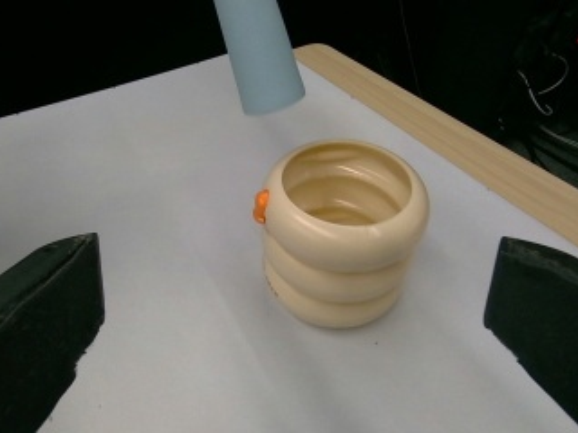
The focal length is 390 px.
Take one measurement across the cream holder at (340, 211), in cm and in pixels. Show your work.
True size ≈ 12.6 cm
Edges: (300, 317), (367, 143)
Size in pixels = √((367 - 300)² + (317 - 143)²) = 186 px
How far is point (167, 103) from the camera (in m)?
0.50
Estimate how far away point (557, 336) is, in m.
0.07
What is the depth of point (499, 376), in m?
0.25
